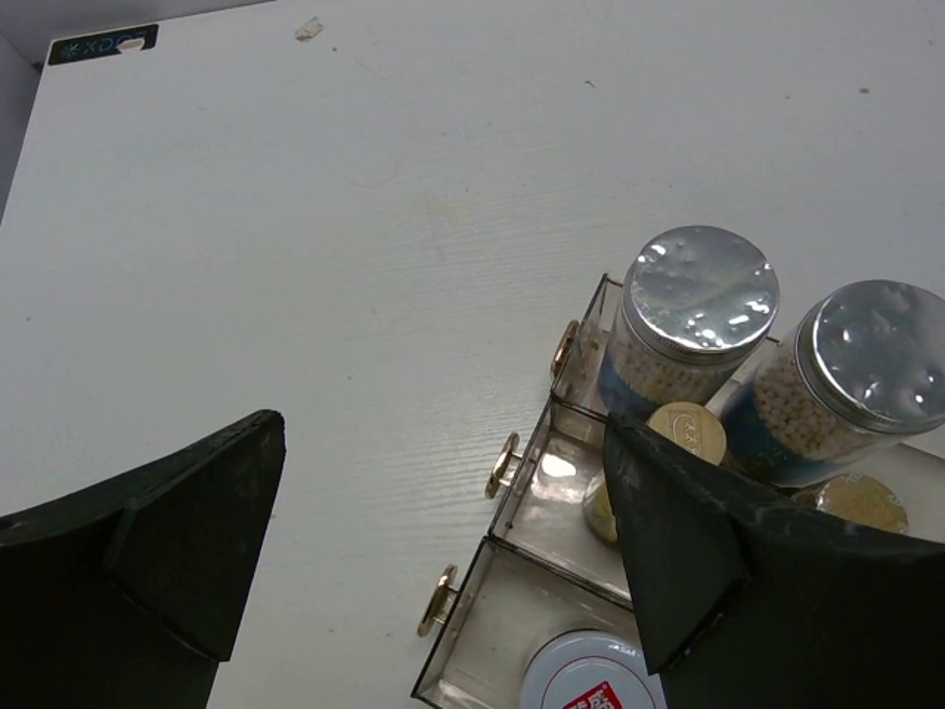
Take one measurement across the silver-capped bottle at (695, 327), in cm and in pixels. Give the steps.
True size ≈ 5.3 cm
Opposite edges: (619, 307), (758, 345)
Apparent size = √((758 − 619)² + (345 − 307)²) = 144 px
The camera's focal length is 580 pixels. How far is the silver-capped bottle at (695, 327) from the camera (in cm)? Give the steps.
Depth = focal length × true size / apparent size = 580 × 5.3 / 144 = 21.3 cm
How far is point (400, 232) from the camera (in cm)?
43.4
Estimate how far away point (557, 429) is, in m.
0.356
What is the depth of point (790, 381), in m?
0.226
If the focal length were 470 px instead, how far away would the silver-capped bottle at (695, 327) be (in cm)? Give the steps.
Depth = focal length × true size / apparent size = 470 × 5.3 / 144 = 17.3 cm
